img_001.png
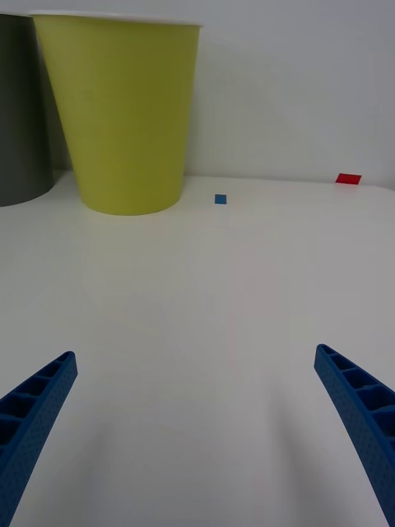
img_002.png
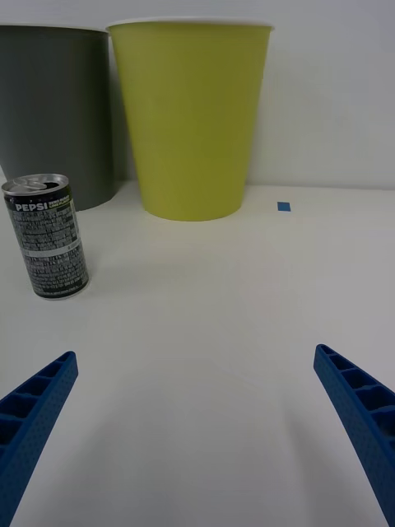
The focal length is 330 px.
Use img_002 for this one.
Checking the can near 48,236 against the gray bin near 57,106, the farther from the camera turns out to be the gray bin.
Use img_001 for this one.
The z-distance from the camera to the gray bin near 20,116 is 42.5 centimeters.
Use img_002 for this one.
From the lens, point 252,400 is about 20.9 centimeters away.
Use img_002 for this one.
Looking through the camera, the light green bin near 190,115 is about 37.1 centimeters away.
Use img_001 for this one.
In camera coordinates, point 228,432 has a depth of 21.0 centimeters.
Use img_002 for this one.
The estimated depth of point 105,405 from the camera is 20.5 centimeters.
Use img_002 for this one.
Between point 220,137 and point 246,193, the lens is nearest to point 220,137.
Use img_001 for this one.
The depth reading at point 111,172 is 42.0 centimeters.
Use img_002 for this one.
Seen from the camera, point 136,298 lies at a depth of 30.2 centimeters.
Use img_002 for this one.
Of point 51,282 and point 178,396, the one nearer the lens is point 178,396.
